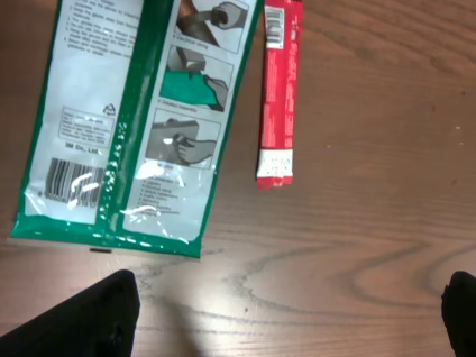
Compute the lateral displacement of the green package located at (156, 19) from the center of the fingertips. Answer in m. No need to be exact.
left by 0.09 metres
What distance along the pointing axis separates the jaws from the green package (m)? No need to be exact.
0.21 metres
Give me the depth of the barcode located at (74, 179). Answer in m. No need to be exact.
0.26 metres
how much do we translate the arm in the plane perpendicular to the gripper's axis to target the red stick packet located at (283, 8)
Answer in m. No need to be exact.
left by 0.00 metres, up by 0.05 metres
Self-check: in my camera frame, up or down to aim at the green package?
up
How far in front of the tool tip does the red stick packet sit along the tool axis, ignoring sideways offset (m)? No need to be exact.
0.25 metres
